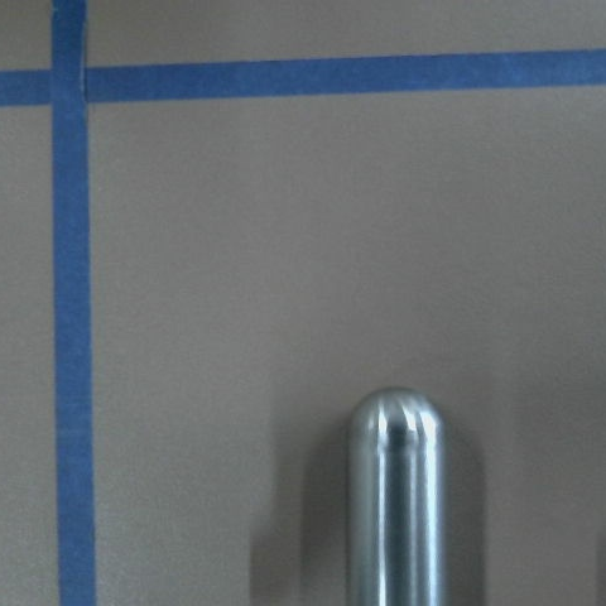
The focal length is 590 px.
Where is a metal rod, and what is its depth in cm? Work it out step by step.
Position in the image: (397, 428)
Edges: (350, 496), (442, 496)
Size in pixels = 442 - 350 = 92 px
Physical size ≈ 2.3 cm
Depth = focal length * physical size / size in pixels = 590 * 2.3 / 92 = 14.8 cm
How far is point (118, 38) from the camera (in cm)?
15.7
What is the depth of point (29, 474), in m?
0.155
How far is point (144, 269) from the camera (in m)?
0.156
